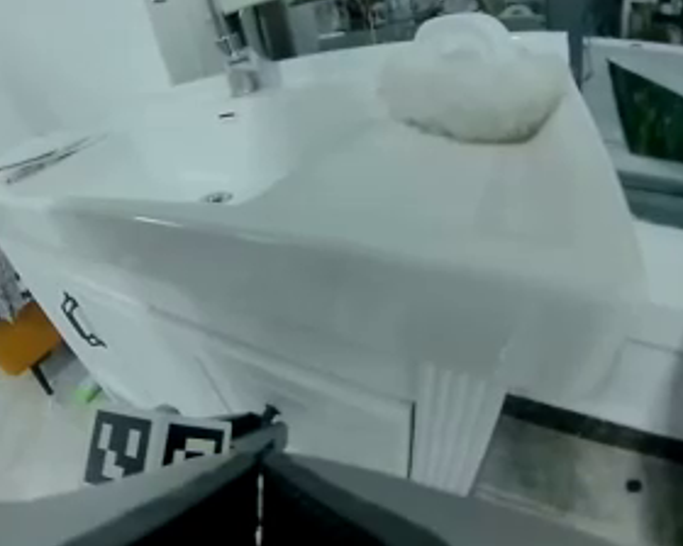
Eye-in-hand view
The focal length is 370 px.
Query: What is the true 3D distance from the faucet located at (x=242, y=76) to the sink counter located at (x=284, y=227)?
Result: ~556 mm
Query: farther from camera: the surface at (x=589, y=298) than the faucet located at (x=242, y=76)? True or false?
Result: False
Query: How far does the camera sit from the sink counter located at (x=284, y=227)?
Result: ~149 mm
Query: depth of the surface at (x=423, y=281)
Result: ~125 mm
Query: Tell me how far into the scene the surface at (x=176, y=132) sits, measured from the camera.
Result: ~644 mm
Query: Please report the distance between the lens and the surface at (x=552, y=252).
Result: ~116 mm
